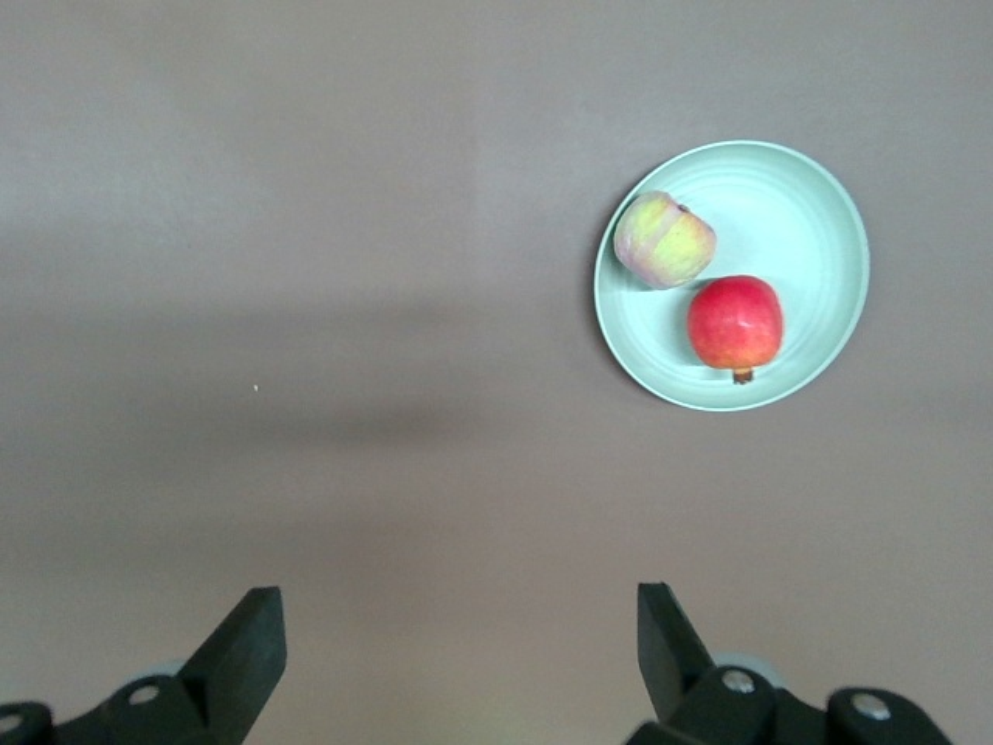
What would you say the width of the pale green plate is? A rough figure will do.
22 cm.
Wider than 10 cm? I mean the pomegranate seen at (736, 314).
No.
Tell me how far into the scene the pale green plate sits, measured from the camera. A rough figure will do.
50 cm.
